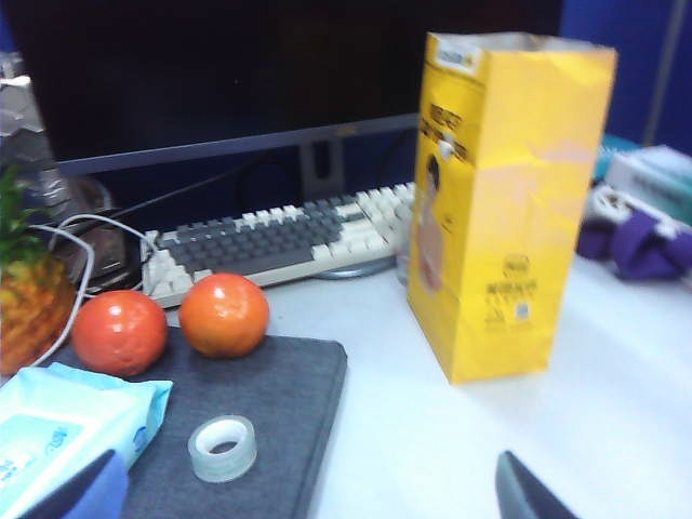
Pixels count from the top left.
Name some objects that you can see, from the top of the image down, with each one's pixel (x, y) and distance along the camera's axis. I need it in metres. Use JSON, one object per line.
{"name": "black computer monitor", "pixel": [117, 84], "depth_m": 0.478}
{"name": "yellow cardboard box", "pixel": [510, 124], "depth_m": 0.343}
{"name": "teal and white box", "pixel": [659, 176], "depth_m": 0.595}
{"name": "white and gray keyboard", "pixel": [274, 245], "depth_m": 0.623}
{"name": "purple fabric strap", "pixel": [637, 251], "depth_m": 0.577}
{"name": "white cable", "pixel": [89, 267], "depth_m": 0.451}
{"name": "pineapple", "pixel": [37, 295], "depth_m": 0.446}
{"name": "red-orange round fruit", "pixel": [225, 315], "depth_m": 0.421}
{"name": "red-orange round fruit", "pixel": [119, 332], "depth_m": 0.413}
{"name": "dark gray mat", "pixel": [290, 388], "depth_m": 0.419}
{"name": "light blue wipes packet", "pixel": [55, 420], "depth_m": 0.341}
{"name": "clear tape roll", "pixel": [208, 465], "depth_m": 0.337}

